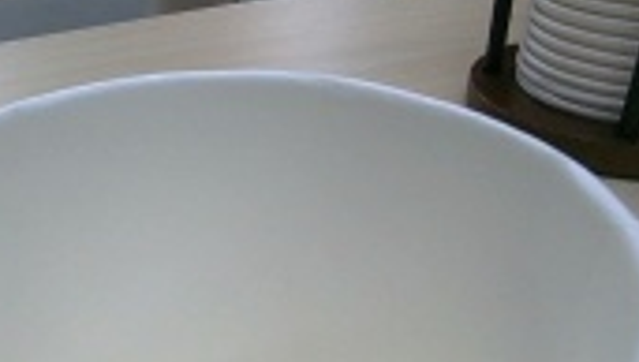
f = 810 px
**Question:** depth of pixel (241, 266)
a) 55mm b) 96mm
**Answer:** b) 96mm

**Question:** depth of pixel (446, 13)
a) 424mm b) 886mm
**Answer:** a) 424mm

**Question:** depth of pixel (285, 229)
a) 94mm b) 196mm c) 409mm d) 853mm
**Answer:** a) 94mm

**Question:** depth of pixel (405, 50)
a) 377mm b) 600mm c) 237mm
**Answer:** a) 377mm

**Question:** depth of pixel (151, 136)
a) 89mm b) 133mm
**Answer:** a) 89mm

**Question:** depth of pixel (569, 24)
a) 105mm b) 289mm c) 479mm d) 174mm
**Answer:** b) 289mm

